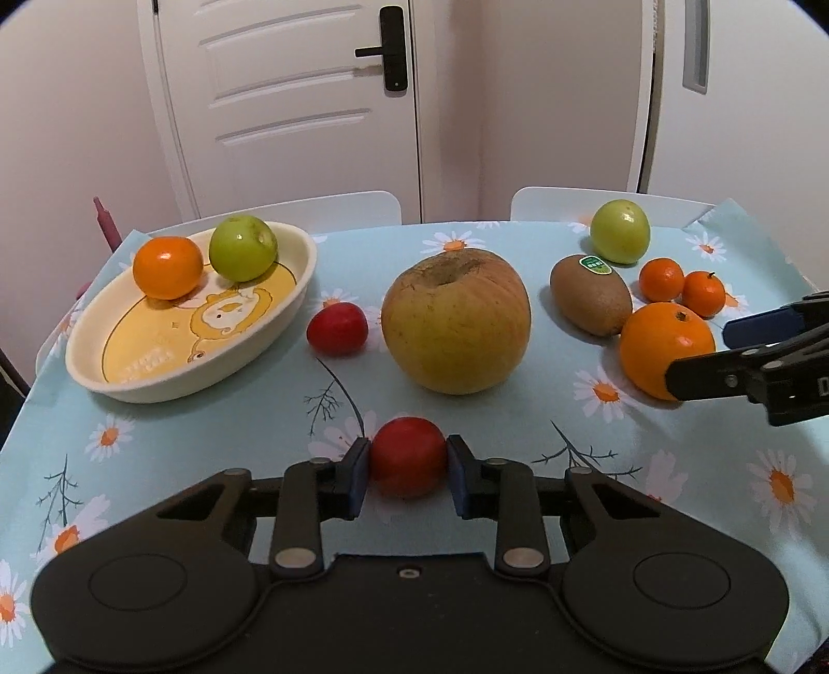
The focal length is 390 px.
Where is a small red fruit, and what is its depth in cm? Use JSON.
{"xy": [408, 457], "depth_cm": 13.6}
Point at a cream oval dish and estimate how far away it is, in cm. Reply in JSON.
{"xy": [93, 358], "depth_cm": 20.8}
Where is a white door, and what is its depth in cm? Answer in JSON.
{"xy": [289, 104], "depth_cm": 92.0}
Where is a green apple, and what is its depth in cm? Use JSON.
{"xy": [242, 248], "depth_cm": 25.1}
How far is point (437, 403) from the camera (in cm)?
19.2
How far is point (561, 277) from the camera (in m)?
0.223
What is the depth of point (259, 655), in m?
0.038
